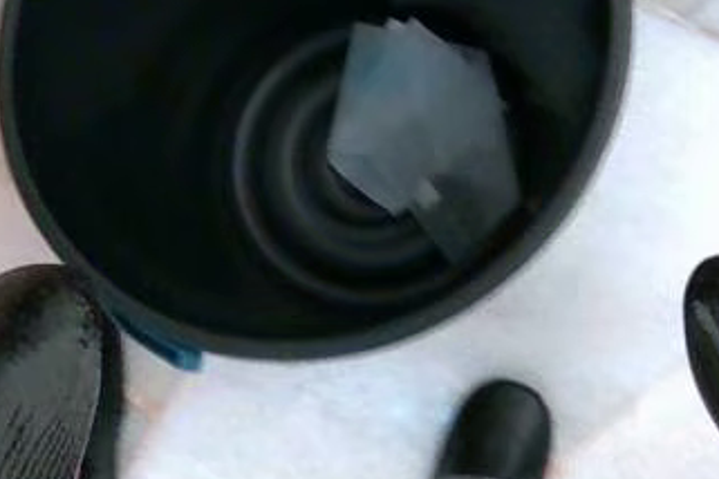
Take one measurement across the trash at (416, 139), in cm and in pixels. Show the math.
Actual size ≈ 12.8 cm
Opposite edges: (372, 201), (482, 51)
Apparent size = √((482 − 372)² + (201 − 51)²) = 186 px
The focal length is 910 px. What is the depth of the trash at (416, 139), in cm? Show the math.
Depth = focal length × actual size ÷ apparent size = 910 × 12.8 ÷ 186 = 62.6 cm
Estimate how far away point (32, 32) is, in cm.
44.4
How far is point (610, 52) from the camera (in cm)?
35.0
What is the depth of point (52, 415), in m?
0.083
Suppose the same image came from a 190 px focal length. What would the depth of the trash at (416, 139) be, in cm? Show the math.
Depth = focal length × actual size ÷ apparent size = 190 × 12.8 ÷ 186 = 13.1 cm
